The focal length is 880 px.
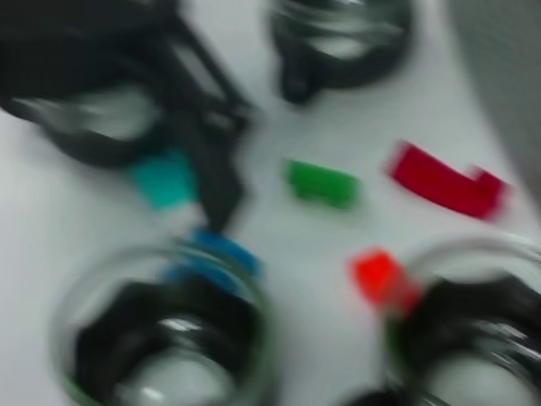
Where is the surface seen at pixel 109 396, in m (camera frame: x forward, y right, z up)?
(0.315, -0.058, -0.070)

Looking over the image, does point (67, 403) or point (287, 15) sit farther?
point (287, 15)

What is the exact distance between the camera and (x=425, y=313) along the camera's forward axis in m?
0.318

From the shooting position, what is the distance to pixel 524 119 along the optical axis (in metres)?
0.344

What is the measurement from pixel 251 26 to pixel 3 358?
219 mm

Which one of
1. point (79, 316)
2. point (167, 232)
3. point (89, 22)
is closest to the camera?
point (89, 22)

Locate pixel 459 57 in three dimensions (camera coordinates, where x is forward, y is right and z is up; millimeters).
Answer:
(414, 87, 67)

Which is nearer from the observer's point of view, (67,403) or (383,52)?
(67,403)

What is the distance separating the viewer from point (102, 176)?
0.402 metres

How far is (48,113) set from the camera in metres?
0.378

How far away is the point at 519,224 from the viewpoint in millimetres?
366

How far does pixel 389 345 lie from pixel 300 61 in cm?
16.2

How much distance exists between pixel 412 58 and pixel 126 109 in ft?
0.498

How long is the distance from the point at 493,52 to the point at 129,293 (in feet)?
0.569

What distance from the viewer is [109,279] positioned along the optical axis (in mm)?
321

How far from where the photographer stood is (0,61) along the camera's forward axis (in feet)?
0.850

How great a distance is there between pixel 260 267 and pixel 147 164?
0.074m

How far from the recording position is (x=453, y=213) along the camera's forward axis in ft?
1.229

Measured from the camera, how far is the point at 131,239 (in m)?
0.376

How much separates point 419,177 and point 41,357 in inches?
6.84

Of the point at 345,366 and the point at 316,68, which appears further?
the point at 316,68

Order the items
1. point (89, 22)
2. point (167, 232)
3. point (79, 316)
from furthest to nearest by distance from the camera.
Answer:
point (167, 232) → point (79, 316) → point (89, 22)

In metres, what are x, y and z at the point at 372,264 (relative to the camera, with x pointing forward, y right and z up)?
(0.348, 0.040, -0.025)
